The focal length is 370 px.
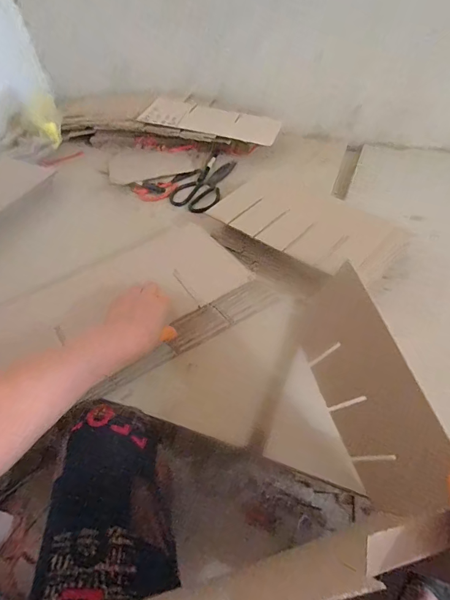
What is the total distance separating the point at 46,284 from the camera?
569 millimetres

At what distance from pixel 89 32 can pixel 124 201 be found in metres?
0.548

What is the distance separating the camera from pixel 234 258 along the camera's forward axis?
0.628 meters

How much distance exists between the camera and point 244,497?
0.789 m

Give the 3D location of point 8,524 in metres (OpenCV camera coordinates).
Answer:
(-0.435, 0.451, 0.735)

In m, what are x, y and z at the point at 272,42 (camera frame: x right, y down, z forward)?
(0.105, -0.571, 0.829)

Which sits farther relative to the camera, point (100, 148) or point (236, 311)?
point (100, 148)

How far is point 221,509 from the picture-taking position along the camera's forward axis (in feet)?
2.568

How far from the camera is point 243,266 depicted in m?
0.623

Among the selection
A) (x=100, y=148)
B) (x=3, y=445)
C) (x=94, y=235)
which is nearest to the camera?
(x=3, y=445)

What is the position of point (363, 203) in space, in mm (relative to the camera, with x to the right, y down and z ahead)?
(287, -200, 766)

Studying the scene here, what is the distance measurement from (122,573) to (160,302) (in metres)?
0.286

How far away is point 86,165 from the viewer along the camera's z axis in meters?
0.870

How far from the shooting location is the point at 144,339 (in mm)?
431

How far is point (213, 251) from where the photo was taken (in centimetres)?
63.1

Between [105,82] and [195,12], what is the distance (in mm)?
343

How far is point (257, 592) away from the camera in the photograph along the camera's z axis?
70.7cm

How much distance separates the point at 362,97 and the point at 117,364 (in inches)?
32.23

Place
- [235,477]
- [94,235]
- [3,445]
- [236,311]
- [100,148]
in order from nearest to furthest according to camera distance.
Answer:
1. [3,445]
2. [236,311]
3. [94,235]
4. [235,477]
5. [100,148]

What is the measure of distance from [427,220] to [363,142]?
29.6 cm

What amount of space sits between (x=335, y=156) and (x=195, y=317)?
58.5 cm

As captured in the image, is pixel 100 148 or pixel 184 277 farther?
pixel 100 148

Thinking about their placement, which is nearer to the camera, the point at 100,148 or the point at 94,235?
the point at 94,235
